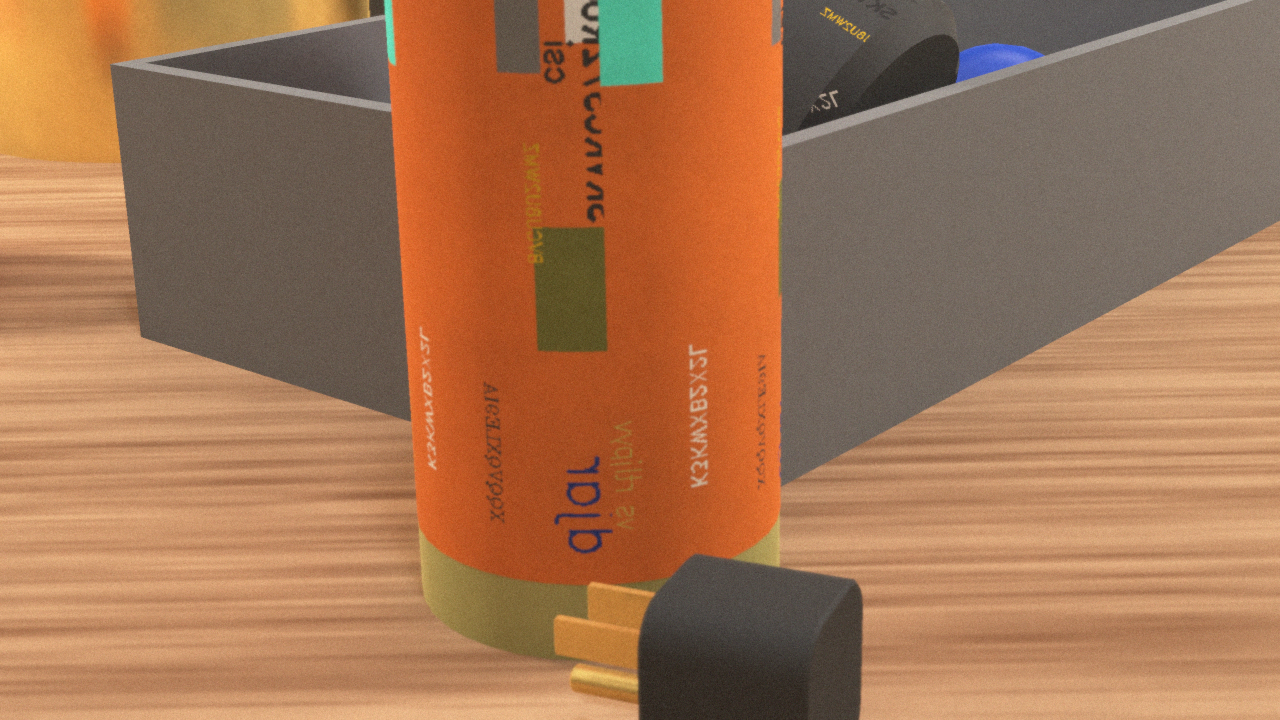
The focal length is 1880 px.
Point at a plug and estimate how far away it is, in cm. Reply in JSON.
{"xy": [723, 644], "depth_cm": 28.0}
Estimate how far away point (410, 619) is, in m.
0.352
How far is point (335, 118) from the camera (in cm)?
43.8
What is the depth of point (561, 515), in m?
0.327
